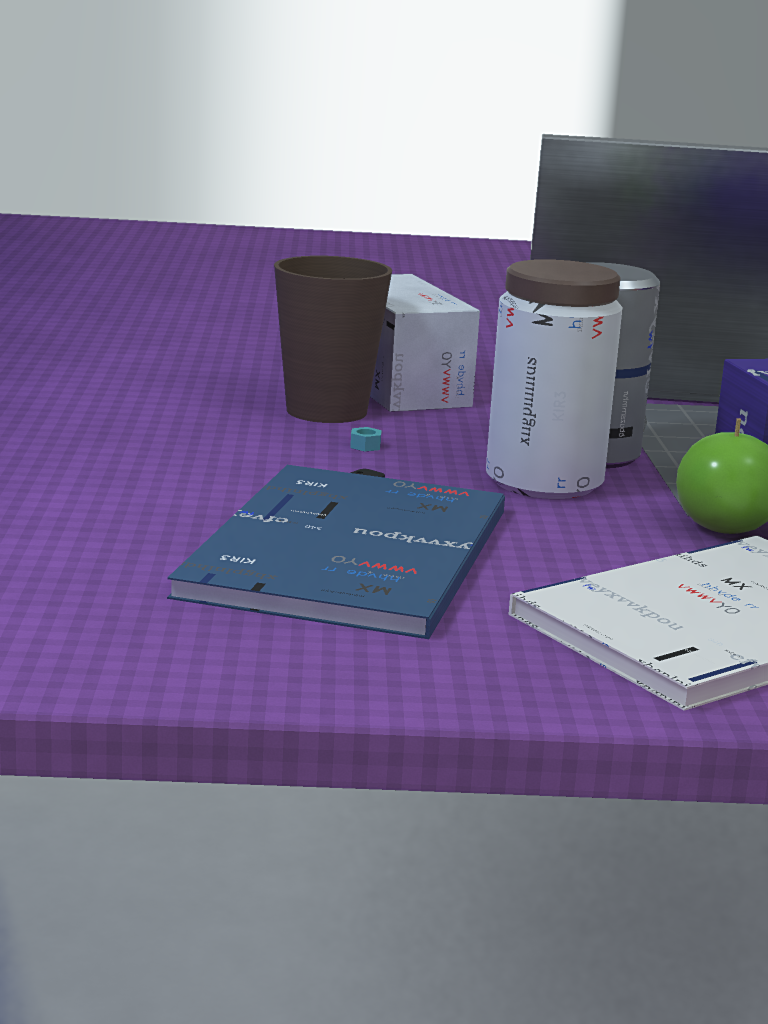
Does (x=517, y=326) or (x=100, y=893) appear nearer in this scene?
(x=517, y=326)

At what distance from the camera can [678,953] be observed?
1834mm

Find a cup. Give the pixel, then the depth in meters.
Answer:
(330, 333), 1.097 meters

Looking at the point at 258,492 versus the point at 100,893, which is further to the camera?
the point at 100,893

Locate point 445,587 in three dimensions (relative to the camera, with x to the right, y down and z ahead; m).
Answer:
(0.031, 0.038, 0.828)

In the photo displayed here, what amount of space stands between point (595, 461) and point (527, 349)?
83 millimetres

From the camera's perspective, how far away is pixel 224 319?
139.6cm

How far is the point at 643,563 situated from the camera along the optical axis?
874mm

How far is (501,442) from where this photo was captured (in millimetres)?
1000

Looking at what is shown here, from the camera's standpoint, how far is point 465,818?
2.086 m

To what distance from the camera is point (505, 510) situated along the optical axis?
97.7cm

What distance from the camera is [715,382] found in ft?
3.987

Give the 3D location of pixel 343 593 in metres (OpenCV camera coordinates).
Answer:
(-0.020, 0.040, 0.813)

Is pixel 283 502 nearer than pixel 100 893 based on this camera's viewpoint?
Yes

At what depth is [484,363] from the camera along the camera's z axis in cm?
130.4

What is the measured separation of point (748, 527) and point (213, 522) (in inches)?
11.94

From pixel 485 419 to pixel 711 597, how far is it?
352 mm

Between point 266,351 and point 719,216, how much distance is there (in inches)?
14.50

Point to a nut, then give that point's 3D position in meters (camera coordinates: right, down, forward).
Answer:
[365,439], at (-0.012, -0.047, 1.067)
